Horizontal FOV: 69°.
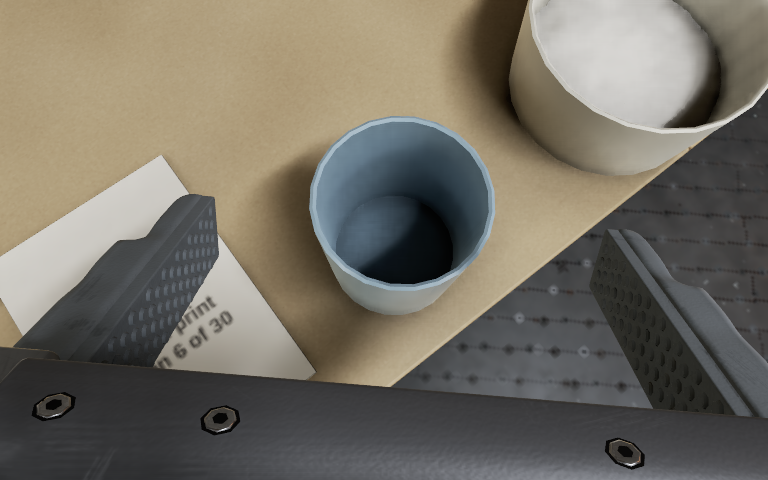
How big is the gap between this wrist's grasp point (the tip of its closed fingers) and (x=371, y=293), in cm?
6.7

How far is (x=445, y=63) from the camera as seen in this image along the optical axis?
0.325 metres

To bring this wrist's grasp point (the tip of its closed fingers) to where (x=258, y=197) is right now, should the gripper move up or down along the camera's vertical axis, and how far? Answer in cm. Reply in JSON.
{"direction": "up", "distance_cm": 2.3}

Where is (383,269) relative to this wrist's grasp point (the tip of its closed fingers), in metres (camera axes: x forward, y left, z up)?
(0.123, 0.007, -0.014)

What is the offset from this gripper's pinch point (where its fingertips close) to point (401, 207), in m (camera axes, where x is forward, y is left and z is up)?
(0.133, -0.003, 0.018)

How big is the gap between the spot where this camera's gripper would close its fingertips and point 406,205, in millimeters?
134

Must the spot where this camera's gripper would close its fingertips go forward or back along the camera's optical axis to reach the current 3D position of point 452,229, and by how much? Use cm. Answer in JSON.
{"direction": "forward", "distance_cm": 12.1}

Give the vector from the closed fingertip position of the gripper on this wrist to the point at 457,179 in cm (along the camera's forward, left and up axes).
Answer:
(8.4, -2.6, 2.7)

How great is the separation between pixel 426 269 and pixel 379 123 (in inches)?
3.60

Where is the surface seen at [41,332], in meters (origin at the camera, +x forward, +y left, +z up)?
(0.100, 0.062, -0.017)

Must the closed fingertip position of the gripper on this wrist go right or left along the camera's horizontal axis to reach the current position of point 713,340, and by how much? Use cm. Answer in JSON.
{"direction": "right", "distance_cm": 6.0}

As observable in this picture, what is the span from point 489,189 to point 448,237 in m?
0.078

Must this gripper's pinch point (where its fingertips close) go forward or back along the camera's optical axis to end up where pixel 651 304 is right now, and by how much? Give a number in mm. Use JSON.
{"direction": "back", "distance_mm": 35}

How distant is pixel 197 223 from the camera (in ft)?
0.479

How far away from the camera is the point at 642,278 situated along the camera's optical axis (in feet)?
0.442

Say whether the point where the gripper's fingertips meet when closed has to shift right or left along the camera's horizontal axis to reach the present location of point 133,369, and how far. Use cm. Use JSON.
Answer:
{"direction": "left", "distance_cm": 4.1}

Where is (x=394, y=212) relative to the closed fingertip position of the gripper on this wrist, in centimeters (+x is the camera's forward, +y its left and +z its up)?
(13.2, 0.1, 1.5)

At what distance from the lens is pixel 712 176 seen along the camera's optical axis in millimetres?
1248

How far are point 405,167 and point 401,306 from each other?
6.6 centimetres

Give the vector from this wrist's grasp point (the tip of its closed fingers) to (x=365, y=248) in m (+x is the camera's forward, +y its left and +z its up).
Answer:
(0.126, 0.016, -0.004)
